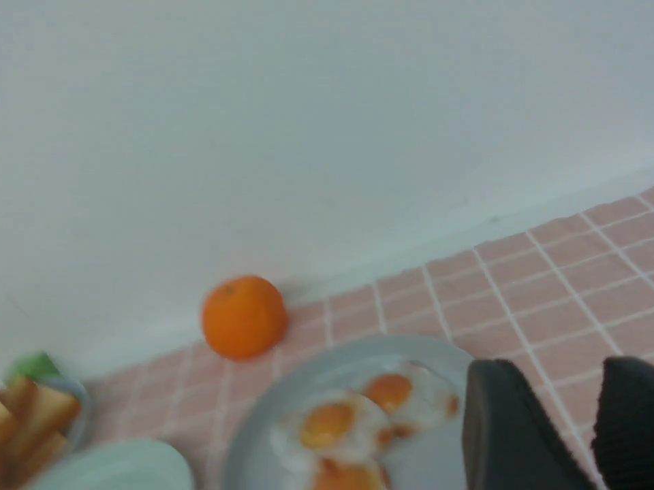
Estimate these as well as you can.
Camera distance of point 272,379? About 0.50 meters.
Camera distance of point 99,466? About 0.47 meters.
Camera distance of point 537,367? About 0.41 meters.
Camera distance of point 162,252? About 0.59 meters.
Camera distance of point 554,366? About 0.40 meters.
Camera distance of point 570,194? About 0.57 meters.
distance from camera to point 148,385? About 0.57 meters.
Not the pixel distance, the real one: how far is point 272,379 from point 570,194? About 0.32 meters.
